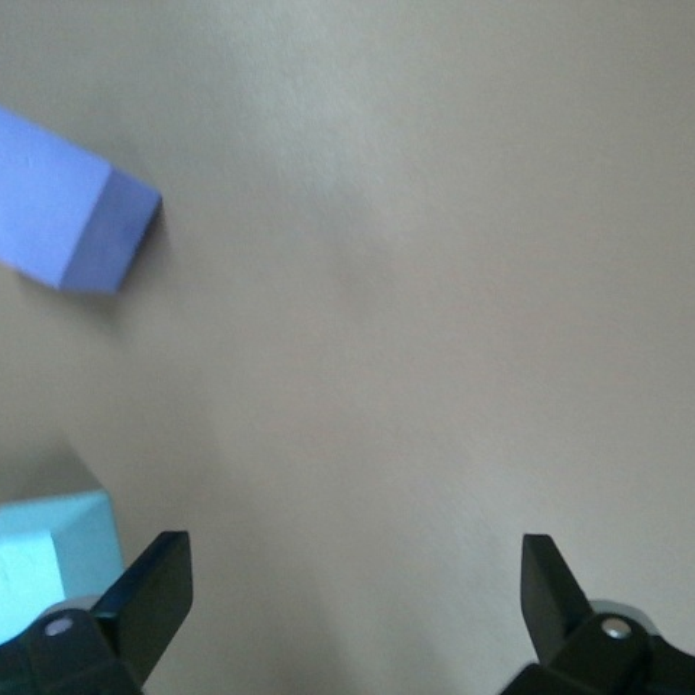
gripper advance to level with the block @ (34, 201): 9cm.
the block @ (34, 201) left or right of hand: Left.
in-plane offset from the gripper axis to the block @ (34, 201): Left by 15cm and up by 12cm.
